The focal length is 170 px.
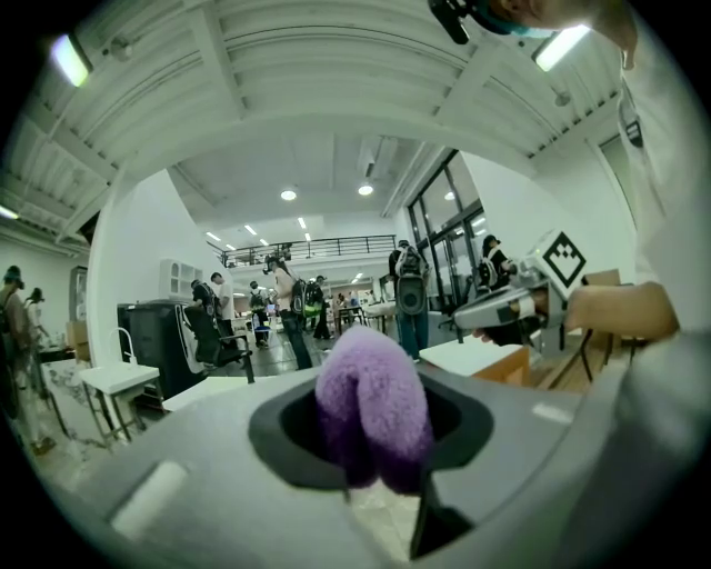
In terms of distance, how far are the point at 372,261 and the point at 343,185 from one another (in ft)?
10.865

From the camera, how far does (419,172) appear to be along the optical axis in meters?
4.526

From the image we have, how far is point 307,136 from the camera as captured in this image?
3.803 m

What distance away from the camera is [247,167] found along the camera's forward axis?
416.0 cm

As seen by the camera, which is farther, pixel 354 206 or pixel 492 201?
pixel 354 206

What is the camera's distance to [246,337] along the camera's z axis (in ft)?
5.189

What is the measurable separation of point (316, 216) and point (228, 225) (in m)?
4.237

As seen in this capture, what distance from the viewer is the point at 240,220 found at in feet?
20.791

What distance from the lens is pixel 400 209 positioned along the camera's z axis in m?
6.520

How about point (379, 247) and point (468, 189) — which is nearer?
point (468, 189)

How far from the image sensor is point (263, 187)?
517.2 cm

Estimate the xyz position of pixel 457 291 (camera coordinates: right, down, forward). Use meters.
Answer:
(2.642, 0.292, 4.384)

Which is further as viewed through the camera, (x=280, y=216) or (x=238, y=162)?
(x=280, y=216)

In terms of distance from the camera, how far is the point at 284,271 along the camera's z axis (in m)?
1.786

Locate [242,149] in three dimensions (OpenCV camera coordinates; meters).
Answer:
(-3.515, -3.851, 3.502)

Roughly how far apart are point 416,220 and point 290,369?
6.180 meters

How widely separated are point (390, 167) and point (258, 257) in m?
6.164
